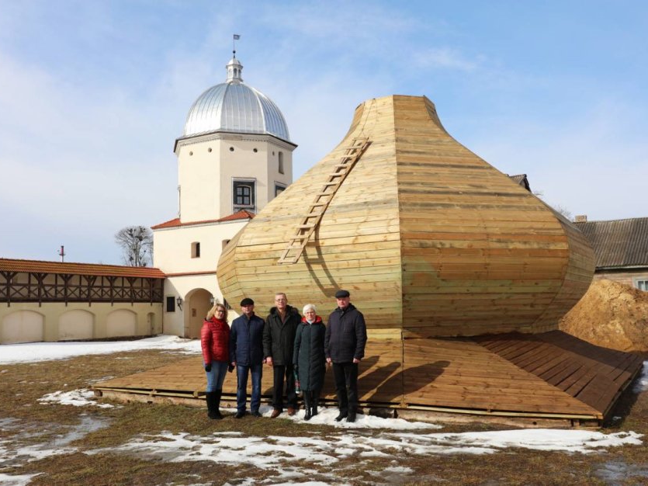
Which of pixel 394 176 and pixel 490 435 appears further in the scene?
pixel 394 176

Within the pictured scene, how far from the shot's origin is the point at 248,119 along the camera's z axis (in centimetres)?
3811

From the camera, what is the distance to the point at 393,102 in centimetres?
1383

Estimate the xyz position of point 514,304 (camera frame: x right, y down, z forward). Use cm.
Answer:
(359, 116, 1106)

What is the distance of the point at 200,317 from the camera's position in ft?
123

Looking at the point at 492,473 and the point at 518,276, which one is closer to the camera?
the point at 492,473

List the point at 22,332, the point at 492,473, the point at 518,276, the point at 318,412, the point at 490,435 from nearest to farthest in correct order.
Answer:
1. the point at 492,473
2. the point at 490,435
3. the point at 318,412
4. the point at 518,276
5. the point at 22,332

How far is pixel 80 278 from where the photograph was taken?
3370cm

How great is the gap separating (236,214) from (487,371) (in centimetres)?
2738

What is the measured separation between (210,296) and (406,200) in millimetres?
28287

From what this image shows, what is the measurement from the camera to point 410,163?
1201cm

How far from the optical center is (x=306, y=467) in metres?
6.03

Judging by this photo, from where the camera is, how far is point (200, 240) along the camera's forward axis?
36.3 m

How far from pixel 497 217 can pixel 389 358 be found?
3304 mm

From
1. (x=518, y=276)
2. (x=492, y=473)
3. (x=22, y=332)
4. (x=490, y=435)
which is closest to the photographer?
(x=492, y=473)

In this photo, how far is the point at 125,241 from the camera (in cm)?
6503

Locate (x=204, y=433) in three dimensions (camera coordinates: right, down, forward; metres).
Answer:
(-1.59, 2.53, 7.85)

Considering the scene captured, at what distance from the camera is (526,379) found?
9.18m

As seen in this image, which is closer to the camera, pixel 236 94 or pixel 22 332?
pixel 22 332

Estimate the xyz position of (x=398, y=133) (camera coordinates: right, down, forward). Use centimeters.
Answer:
(165, -241, 1301)

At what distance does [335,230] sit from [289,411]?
3.47m

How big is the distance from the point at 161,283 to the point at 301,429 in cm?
3120

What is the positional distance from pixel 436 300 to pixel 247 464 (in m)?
5.30
